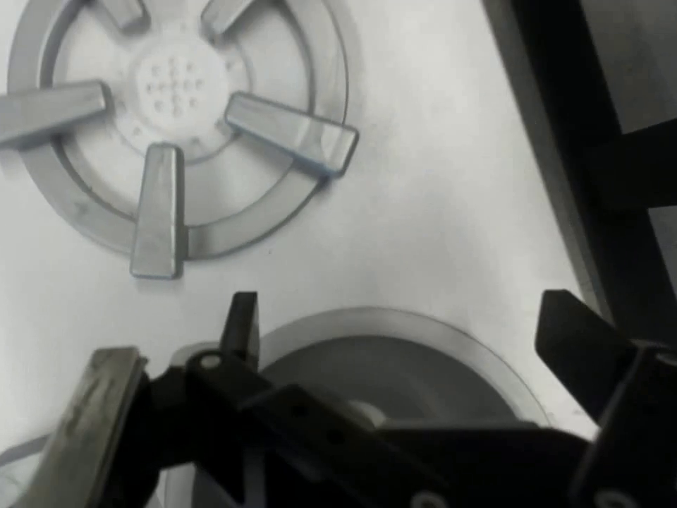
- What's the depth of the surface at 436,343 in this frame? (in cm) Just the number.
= 22.3
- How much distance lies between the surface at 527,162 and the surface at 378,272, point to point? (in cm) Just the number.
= 7.9
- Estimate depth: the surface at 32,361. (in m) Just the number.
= 0.220
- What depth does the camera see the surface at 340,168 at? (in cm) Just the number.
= 19.6
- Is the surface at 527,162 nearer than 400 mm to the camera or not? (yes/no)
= yes
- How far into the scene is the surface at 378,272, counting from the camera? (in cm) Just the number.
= 22.3
